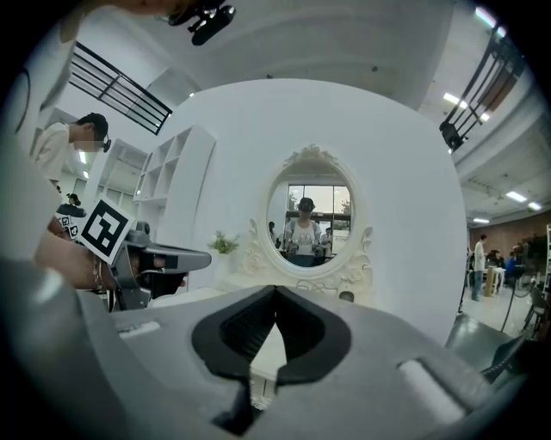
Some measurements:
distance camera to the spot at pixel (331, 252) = 61.7cm
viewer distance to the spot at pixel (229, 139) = 96.2cm
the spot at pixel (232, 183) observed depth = 85.1cm
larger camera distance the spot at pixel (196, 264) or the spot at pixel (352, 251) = the spot at pixel (352, 251)
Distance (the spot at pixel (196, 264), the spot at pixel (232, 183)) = 77.4cm
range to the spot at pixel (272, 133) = 81.9cm
